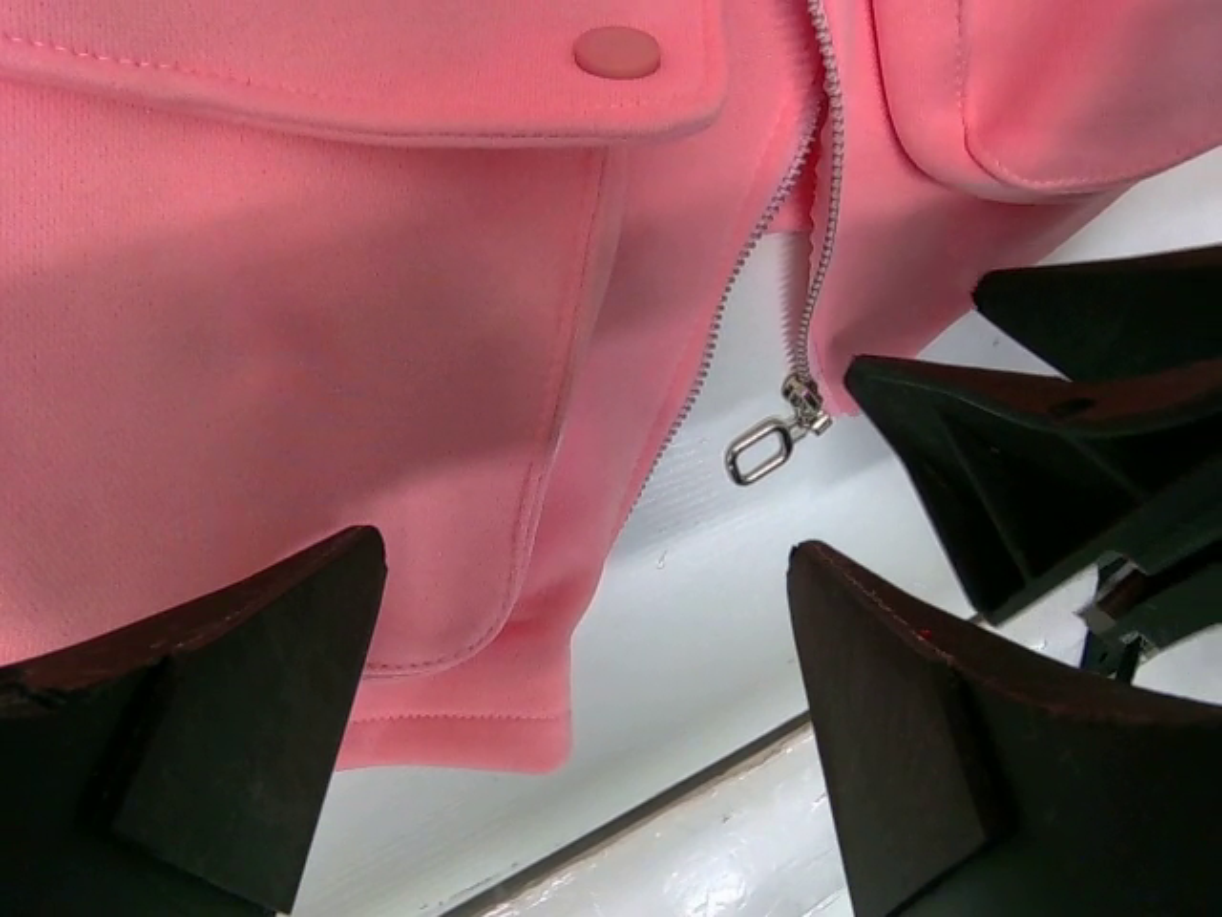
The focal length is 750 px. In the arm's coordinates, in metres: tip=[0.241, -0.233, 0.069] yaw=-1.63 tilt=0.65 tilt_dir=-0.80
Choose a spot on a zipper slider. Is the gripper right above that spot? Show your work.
Zipper slider: at (799, 390)
Going straight down, the gripper lands at: (543, 509)
Error right in the picture ≈ 0.101 m
Error up in the picture ≈ 0.002 m
Picture right, in the arm's axes = (cos(yaw), sin(yaw)) = (cos(-1.63), sin(-1.63)) = (-0.059, -0.998)
Picture up, in the arm's axes = (-sin(yaw), cos(yaw)) = (0.998, -0.059)
Move = error right * picture right + error up * picture up = 0.101 * (-0.059, -0.998) + 0.002 * (0.998, -0.059) = (-0.004, -0.101) m
Target = tip + move = (0.241, -0.233) + (-0.004, -0.101) = (0.237, -0.334) m
Length of the move = sqrt((-0.004)^2 + (-0.101)^2) = 0.101 m
Lined up (within 0.02 m)? 0.101 >= 0.02, so no
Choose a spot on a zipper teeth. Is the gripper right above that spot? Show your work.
Zipper teeth: at (799, 335)
Going straight down, the gripper lands at: (543, 509)
Error right in the picture ≈ 0.098 m
Error up in the picture ≈ 0.020 m
Picture right, in the arm's axes = (cos(yaw), sin(yaw)) = (cos(-1.63), sin(-1.63)) = (-0.059, -0.998)
Picture up, in the arm's axes = (-sin(yaw), cos(yaw)) = (0.998, -0.059)
Move = error right * picture right + error up * picture up = 0.098 * (-0.059, -0.998) + 0.020 * (0.998, -0.059) = (0.014, -0.099) m
Target = tip + move = (0.241, -0.233) + (0.014, -0.099) = (0.255, -0.332) m
Length of the move = sqrt(0.014^2 + (-0.099)^2) = 0.100 m
Lined up (within 0.02 m)? 0.100 >= 0.02, so no
